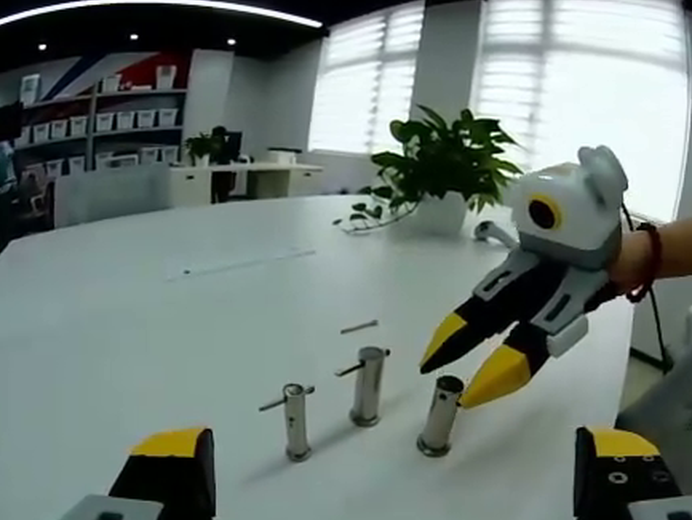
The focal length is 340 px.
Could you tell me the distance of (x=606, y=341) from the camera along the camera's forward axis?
384 mm

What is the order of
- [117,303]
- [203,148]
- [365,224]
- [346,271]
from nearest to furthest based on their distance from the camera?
[117,303] < [346,271] < [365,224] < [203,148]

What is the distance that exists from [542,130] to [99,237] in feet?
8.491

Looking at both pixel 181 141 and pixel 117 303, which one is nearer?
pixel 117 303

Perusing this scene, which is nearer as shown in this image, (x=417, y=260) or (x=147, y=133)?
(x=417, y=260)

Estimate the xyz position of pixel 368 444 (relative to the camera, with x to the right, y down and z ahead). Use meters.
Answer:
(0.014, 0.137, 0.227)

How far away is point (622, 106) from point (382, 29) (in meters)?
2.678

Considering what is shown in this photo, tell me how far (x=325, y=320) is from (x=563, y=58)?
2614 mm

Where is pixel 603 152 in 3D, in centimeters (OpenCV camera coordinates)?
(16.7, -7.6, 16.9)

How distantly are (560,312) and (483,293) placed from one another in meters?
0.063

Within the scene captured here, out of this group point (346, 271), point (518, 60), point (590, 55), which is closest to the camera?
point (346, 271)

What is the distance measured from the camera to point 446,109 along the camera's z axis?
262.7 cm

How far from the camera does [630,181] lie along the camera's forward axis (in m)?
1.584

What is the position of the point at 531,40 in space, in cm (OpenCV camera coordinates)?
(135.6, -175.5, 193.4)

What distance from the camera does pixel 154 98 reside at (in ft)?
13.491

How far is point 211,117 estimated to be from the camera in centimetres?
477.7

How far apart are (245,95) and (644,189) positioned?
18.165ft

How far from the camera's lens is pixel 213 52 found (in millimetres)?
4441

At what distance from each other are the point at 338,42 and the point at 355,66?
2.021 ft

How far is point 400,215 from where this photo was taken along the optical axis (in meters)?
1.067

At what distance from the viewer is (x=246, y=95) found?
5040mm

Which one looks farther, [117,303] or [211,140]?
[211,140]

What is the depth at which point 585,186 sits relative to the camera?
0.573 feet
